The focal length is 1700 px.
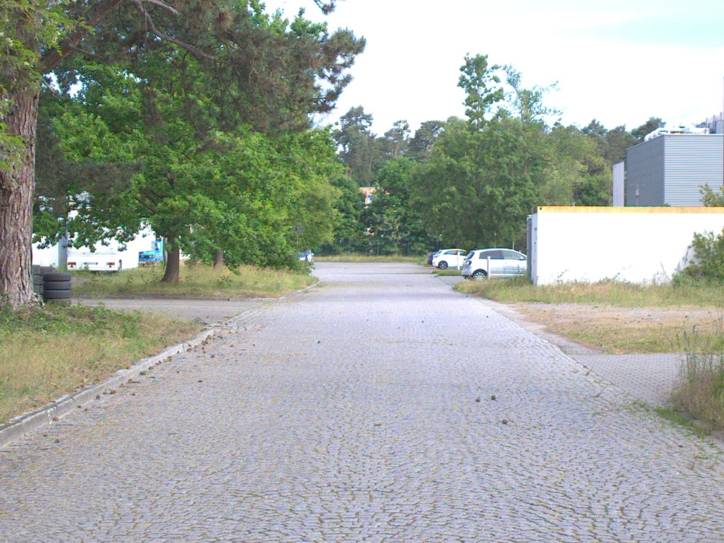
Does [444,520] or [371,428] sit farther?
[371,428]

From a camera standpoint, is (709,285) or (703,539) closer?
(703,539)

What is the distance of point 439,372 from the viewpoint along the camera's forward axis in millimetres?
21374

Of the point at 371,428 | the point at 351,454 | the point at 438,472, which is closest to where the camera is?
the point at 438,472

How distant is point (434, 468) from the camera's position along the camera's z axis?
1240 cm

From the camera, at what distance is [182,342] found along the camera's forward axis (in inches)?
1028

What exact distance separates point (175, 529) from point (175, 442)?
4508 mm

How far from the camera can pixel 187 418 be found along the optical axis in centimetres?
1616

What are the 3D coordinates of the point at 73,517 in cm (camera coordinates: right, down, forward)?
(-174, 148, 1027)

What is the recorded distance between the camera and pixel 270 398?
721 inches

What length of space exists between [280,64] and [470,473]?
1956 centimetres

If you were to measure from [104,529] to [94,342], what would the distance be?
13.5 metres

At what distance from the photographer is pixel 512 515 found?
10.3 metres

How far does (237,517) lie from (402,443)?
150 inches

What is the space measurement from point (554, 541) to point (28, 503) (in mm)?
3542

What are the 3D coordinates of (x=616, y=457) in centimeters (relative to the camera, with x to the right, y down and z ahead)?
(199, 145, 1337)

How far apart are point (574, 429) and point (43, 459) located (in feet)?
16.0

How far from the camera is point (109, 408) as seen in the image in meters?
17.6

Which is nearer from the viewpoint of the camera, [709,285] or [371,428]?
[371,428]

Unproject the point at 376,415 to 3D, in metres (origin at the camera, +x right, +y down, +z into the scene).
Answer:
(0.14, 1.37, 16.31)

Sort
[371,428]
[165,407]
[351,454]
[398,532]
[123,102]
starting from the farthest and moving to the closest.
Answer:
[123,102] → [165,407] → [371,428] → [351,454] → [398,532]

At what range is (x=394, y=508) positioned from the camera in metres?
10.5

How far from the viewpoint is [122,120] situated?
167 feet
